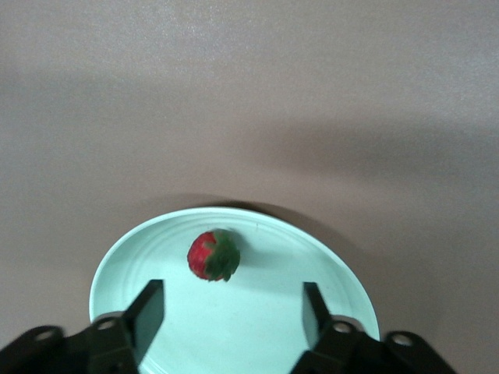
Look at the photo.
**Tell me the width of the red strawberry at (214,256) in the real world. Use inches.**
1.3 in

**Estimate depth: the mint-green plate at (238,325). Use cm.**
22.5 cm

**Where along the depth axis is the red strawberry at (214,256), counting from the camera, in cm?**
17.9 cm

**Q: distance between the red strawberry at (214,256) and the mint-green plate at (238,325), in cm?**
7.8 cm

